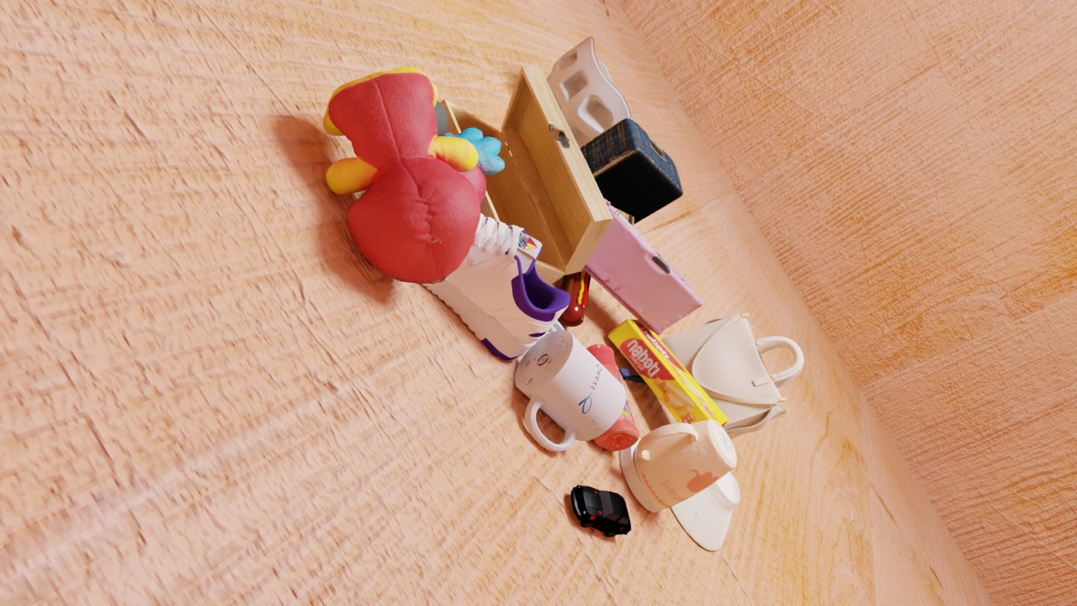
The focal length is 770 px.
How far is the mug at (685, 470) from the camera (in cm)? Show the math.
Endpoints: (640, 482), (727, 433)
Actual span ~ 12.1 cm
Span in the image = sqrt((727 - 640)**2 + (482 - 433)**2) = 100 px
Depth = focal length * actual span / span in the image = 770 * 12.1 / 100 = 93.2 cm
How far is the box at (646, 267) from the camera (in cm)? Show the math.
Endpoints: (607, 207), (702, 305)
Actual span ~ 19.1 cm
Span in the image = sqrt((702 - 607)**2 + (305 - 207)**2) = 136 px
Depth = focal length * actual span / span in the image = 770 * 19.1 / 136 = 108.1 cm
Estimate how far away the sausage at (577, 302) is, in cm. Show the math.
Endpoints: (577, 272), (569, 326)
Actual span ~ 7.7 cm
Span in the image = sqrt((577 - 569)**2 + (326 - 272)**2) = 55 px
Depth = focal length * actual span / span in the image = 770 * 7.7 / 55 = 107.8 cm
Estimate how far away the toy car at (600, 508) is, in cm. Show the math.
Endpoints: (571, 504), (629, 519)
Actual span ~ 6.5 cm
Span in the image = sqrt((629 - 571)**2 + (519 - 504)**2) = 60 px
Depth = focal length * actual span / span in the image = 770 * 6.5 / 60 = 83.4 cm
